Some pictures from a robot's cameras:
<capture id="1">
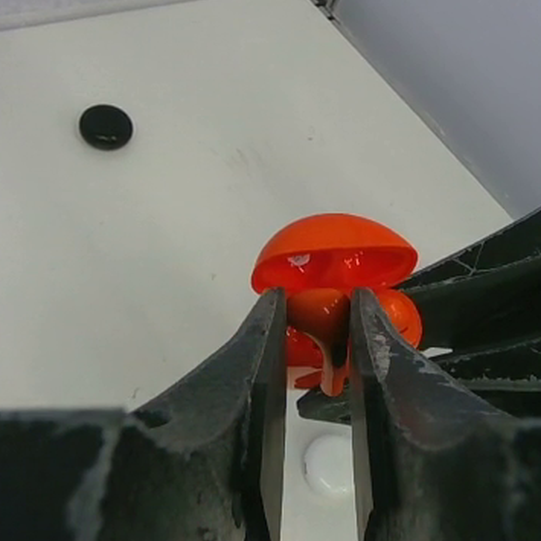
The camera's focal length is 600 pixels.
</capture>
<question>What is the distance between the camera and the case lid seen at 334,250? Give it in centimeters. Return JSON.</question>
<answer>{"value_cm": 15.8}</answer>
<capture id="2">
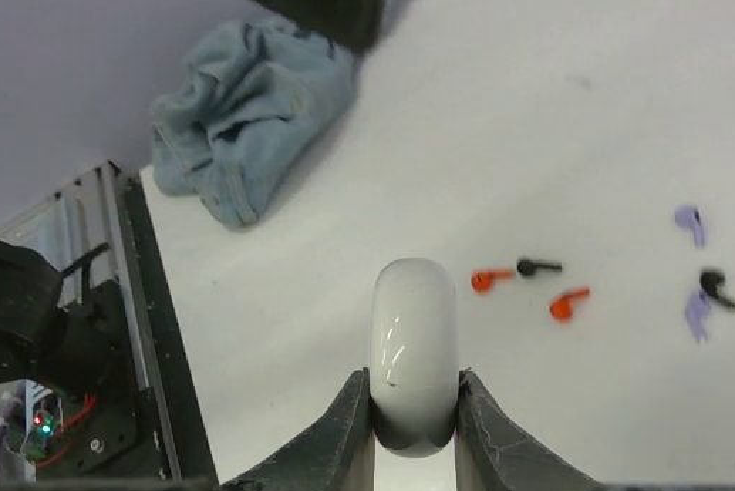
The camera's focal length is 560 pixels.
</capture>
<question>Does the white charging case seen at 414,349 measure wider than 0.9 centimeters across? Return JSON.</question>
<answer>{"value": true}</answer>
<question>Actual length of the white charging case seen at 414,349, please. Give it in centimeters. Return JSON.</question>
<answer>{"value_cm": 4.9}</answer>
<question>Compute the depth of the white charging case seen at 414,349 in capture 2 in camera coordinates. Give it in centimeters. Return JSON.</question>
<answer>{"value_cm": 12.5}</answer>
